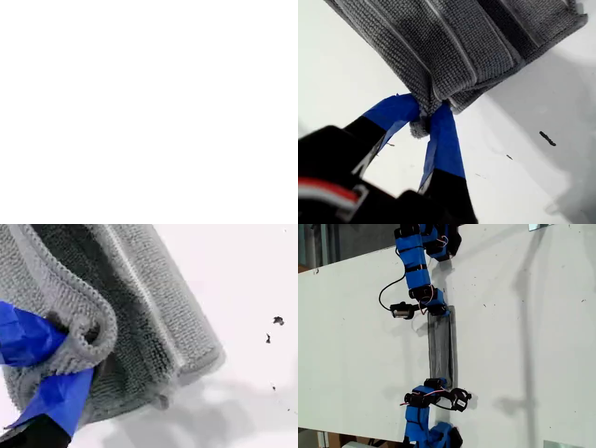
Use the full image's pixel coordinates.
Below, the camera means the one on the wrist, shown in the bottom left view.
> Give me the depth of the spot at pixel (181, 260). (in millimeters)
172 millimeters.
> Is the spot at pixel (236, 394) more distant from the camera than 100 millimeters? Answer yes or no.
Yes.
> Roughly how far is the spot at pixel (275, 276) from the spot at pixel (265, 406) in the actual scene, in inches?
The distance is about 2.1 inches.
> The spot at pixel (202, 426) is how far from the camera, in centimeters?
The depth is 18.8 centimeters.
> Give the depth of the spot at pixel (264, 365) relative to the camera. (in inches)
Close to 6.8 inches.
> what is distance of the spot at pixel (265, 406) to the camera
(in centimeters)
That's 17.7 centimeters.
